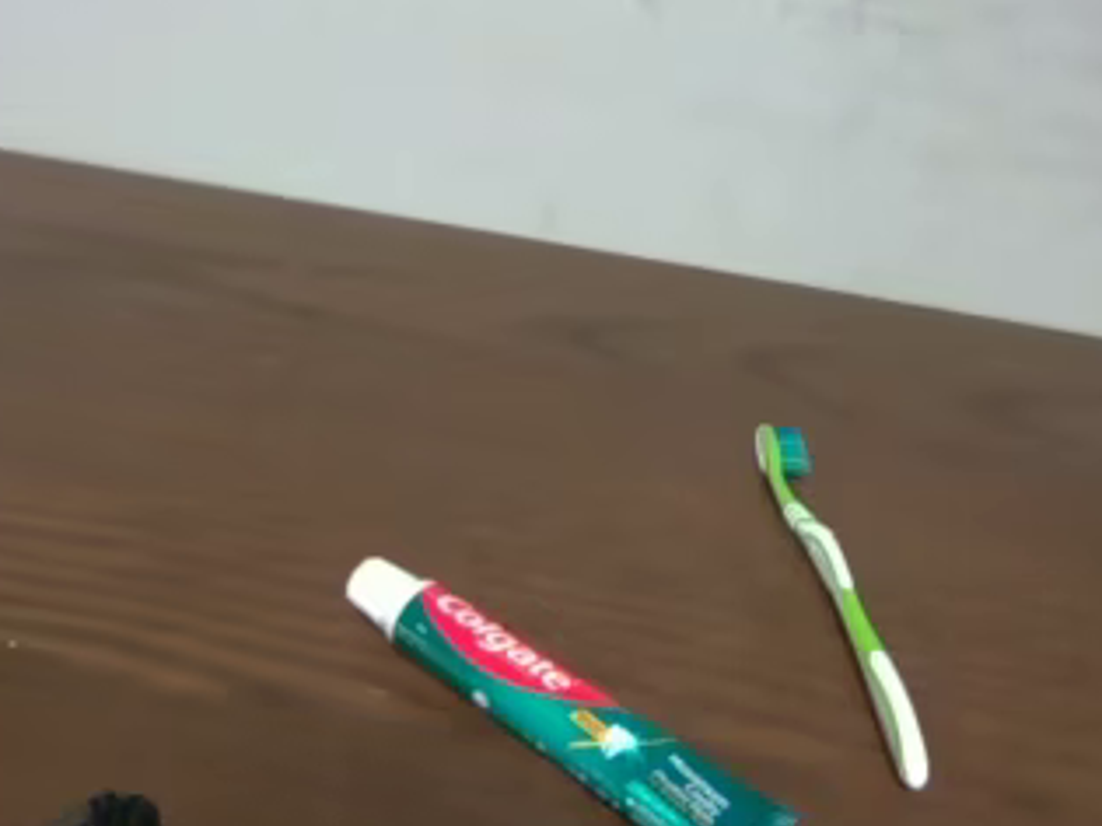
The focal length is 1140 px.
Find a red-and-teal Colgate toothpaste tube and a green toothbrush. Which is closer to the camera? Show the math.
Red-and-teal Colgate toothpaste tube: pixel (718, 824), depth ≈ 29.2 cm
Green toothbrush: pixel (781, 446), depth ≈ 45.3 cm
Compare the depths: 29.2 < 45.3
Answer: red-and-teal Colgate toothpaste tube
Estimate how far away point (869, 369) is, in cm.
55.1
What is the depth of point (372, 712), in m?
0.319
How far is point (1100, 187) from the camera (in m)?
0.583
